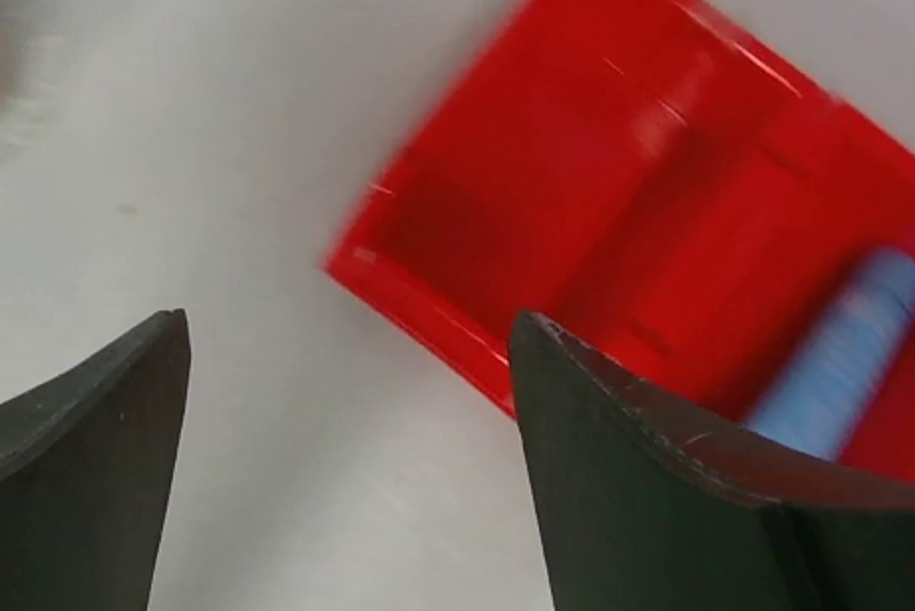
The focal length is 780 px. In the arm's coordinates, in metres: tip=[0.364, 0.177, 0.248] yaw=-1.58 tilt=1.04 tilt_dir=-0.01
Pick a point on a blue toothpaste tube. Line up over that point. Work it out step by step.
Blue toothpaste tube: at (810, 412)
Going straight down, the gripper lands at: (350, 346)
Offset right in the image ≈ 0.196 m
Offset up in the image ≈ -0.029 m
Image right, in the arm's axes = (cos(yaw), sin(yaw)) = (cos(-1.58), sin(-1.58)) = (-0.009, -1.000)
Image up, in the arm's axes = (-sin(yaw), cos(yaw)) = (1.000, -0.009)
Move = offset right × image right + offset up × image up = 0.196 × (-0.009, -1.000) + (-0.029) × (1.000, -0.009) = (-0.031, -0.196) m
New position = tip + move = (0.364, 0.177) + (-0.031, -0.196) = (0.333, -0.019) m
Distance to move = √((-0.031)² + (-0.196)²) = 0.198 m
Already lined up (within 0.02 m)? 0.198 ≥ 0.02, so no
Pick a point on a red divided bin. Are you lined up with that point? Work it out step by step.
Red divided bin: at (633, 174)
Going straight down, the gripper lands at: (350, 346)
Offset right in the image ≈ 0.139 m
Offset up in the image ≈ 0.083 m
Image right, in the arm's axes = (cos(yaw), sin(yaw)) = (cos(-1.58), sin(-1.58)) = (-0.009, -1.000)
Image up, in the arm's axes = (-sin(yaw), cos(yaw)) = (1.000, -0.009)
Move = offset right × image right + offset up × image up = 0.139 × (-0.009, -1.000) + 0.083 × (1.000, -0.009) = (0.082, -0.140) m
New position = tip + move = (0.364, 0.177) + (0.082, -0.140) = (0.446, 0.037) m
Distance to move = √(0.082² + (-0.140)²) = 0.162 m
Lined up (within 0.02 m)? 0.162 ≥ 0.02, so no
